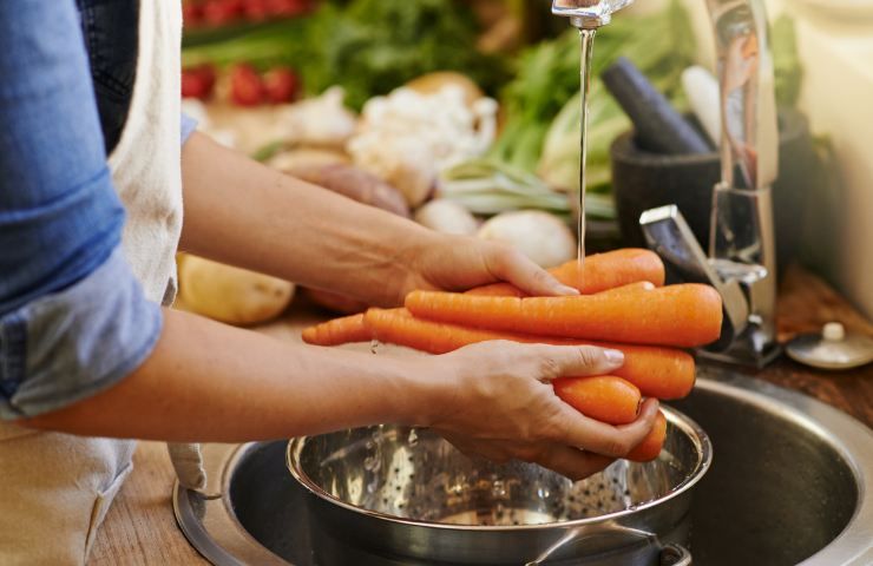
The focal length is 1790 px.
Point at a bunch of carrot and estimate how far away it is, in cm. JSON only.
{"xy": [569, 320], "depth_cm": 108.3}
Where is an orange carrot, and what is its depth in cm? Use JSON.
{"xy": [569, 272], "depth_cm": 113.1}
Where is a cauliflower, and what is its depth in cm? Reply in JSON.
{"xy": [421, 137], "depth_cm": 167.5}
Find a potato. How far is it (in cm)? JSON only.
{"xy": [231, 293], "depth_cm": 137.6}
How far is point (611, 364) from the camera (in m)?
1.054
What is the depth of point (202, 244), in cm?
112.6
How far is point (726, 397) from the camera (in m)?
1.204
